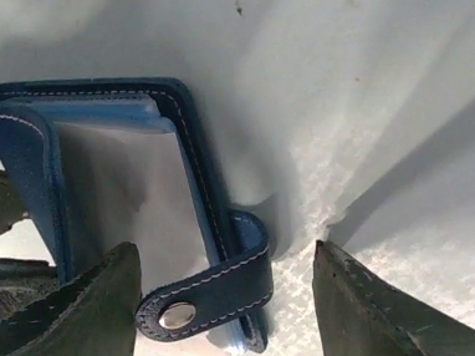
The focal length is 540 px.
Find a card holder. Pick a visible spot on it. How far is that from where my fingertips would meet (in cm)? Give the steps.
Where the fingertips would meet: pixel (226, 252), depth ≈ 14.9 cm
Card holder: pixel (101, 145), depth ≈ 15.5 cm
Ahead = object depth − fingertip depth = 15.5 − 14.9 = 0.6 cm
Right of the fingertips ≈ -3.6 cm
Down from the fingertips ≈ -3.0 cm
Total distance = √(ahead² + right² + down²) = √(0.6² + (-3.6)² + (-3.0)²) = 4.7 cm
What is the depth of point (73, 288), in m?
0.107
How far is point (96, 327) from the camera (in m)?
0.100
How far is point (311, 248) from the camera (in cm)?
15.3
